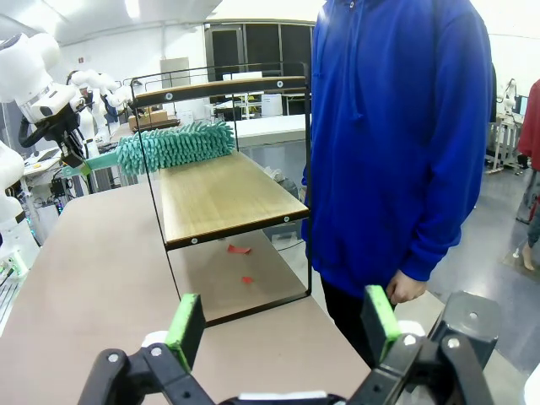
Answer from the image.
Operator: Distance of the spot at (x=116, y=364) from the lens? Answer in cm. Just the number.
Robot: 9.1
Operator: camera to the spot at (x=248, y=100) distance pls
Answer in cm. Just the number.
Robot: 566.4
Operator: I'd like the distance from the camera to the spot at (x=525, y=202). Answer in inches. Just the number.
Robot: 82.9
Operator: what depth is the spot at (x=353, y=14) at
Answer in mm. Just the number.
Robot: 426
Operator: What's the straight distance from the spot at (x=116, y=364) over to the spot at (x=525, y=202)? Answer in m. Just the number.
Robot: 3.153
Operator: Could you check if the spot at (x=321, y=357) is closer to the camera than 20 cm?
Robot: no
